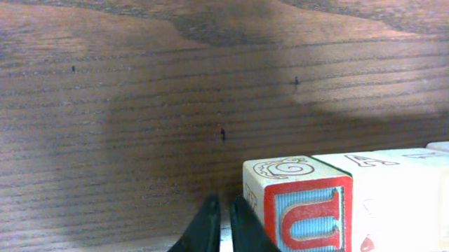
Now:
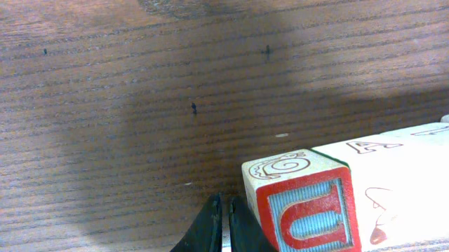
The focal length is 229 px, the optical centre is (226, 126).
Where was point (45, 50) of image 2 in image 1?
[73, 67]
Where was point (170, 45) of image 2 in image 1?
[203, 70]
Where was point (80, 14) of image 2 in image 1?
[112, 32]
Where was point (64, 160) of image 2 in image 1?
[86, 181]
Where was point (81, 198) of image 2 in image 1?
[102, 220]
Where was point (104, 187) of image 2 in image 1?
[126, 209]
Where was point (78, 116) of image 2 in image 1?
[104, 137]
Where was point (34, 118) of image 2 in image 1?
[56, 137]
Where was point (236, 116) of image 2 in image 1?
[263, 143]
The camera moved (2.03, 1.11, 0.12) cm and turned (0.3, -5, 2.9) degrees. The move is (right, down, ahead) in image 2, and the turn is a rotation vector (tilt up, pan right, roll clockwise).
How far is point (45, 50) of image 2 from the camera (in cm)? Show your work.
In image 1: (73, 67)
Lens distortion: small
With the camera's turn undone = (73, 67) rotated by (-0.3, 5, -2.9) degrees = (98, 78)
Parallax in x = 98 - 45 = 53 px
Pixels from centre = 98 - 226 = -128 px
Depth = (focal length · move right - pixels from centre · move ahead) / parallax = (229 · 2.03 - (-128) · 0.12) / 53 = (464.87 - (-15.36)) / 53 = 480.23 / 53 = 9.1 cm
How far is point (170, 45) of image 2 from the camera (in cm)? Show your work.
In image 1: (203, 70)
Lens distortion: small
With the camera's turn undone = (203, 70) rotated by (-0.3, 5, -2.9) degrees = (220, 72)
Parallax in x = 220 - 170 = 50 px
Pixels from centre = 220 - 226 = -6 px
Depth = (focal length · move right - pixels from centre · move ahead) / parallax = (229 · 2.03 - (-6) · 0.12) / 50 = (464.87 - (-0.72)) / 50 = 465.59 / 50 = 9.3 cm
